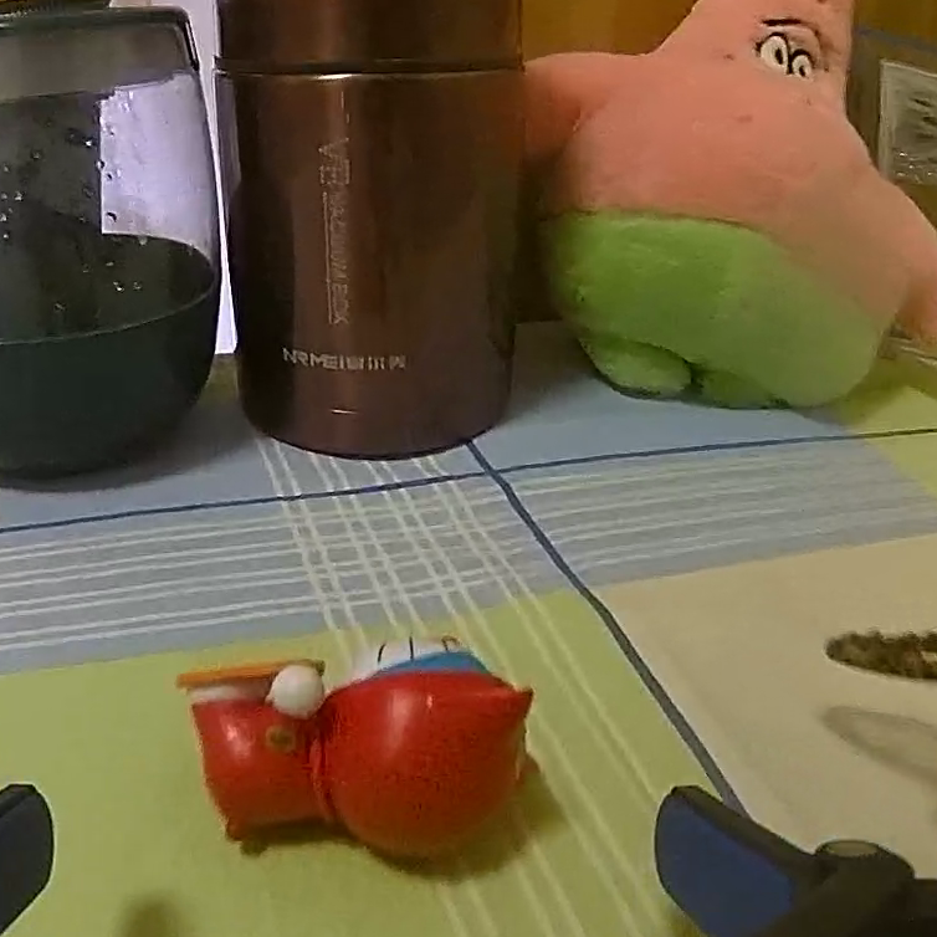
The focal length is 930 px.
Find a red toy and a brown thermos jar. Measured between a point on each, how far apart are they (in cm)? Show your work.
Red toy: at (405, 757), depth ≈ 16.8 cm
Brown thermos jar: at (370, 34), depth ≈ 26.0 cm
Offset across the image ≈ 20.4 cm
Depth offset = 26.0 - 16.8 = 9.2 cm
Straight-line distance = √(offset across the image² + depth offset²) = √(20.4² + 9.2²) = 22.4 cm
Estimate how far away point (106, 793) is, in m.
0.203
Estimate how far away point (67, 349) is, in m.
0.282
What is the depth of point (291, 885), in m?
0.185
